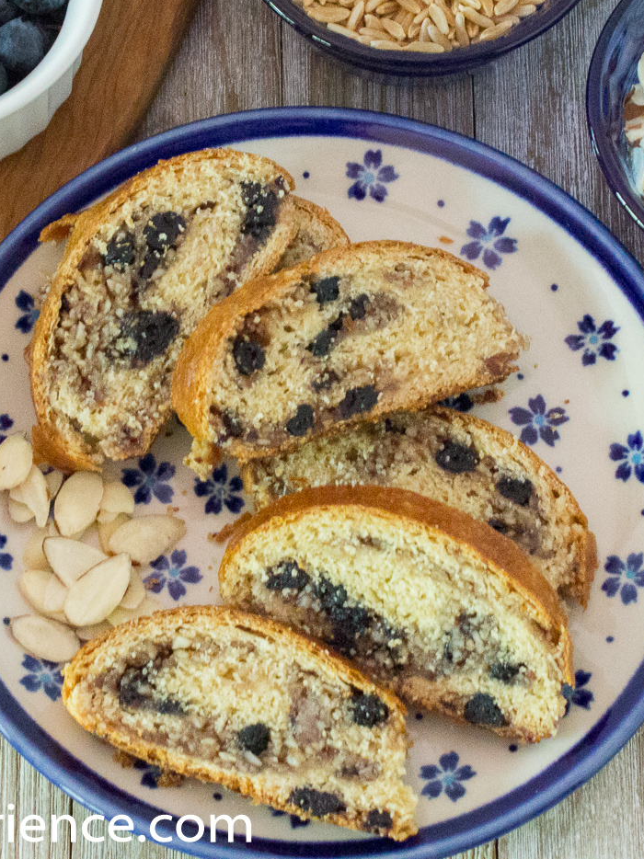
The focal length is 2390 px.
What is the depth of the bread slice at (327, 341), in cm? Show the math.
Edges: (172, 408), (501, 305)
Actual size ≈ 8.9 cm
Apparent size = √((501 − 172)² + (408 − 305)²) = 345 px
Distance from the camera = focal length × actual size / apparent size = 2390 × 8.9 / 345 = 61.7 cm
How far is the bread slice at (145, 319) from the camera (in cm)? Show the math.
Edges: (246, 152), (37, 453)
Actual size ≈ 9.7 cm
Apparent size = √((246 − 37)² + (453 − 152)²) = 366 px
Distance from the camera = focal length × actual size / apparent size = 2390 × 9.7 / 366 = 63.3 cm
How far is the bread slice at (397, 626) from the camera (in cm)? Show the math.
Edges: (228, 528), (564, 697)
Actual size ≈ 9.6 cm
Apparent size = √((564 − 228)² + (697 − 528)²) = 376 px
Distance from the camera = focal length × actual size / apparent size = 2390 × 9.6 / 376 = 61.0 cm
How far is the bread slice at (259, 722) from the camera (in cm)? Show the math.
Edges: (66, 669), (415, 795)
Actual size ≈ 9.5 cm
Apparent size = √((415 − 66)² + (795 − 669)²) = 371 px
Distance from the camera = focal length × actual size / apparent size = 2390 × 9.5 / 371 = 61.2 cm
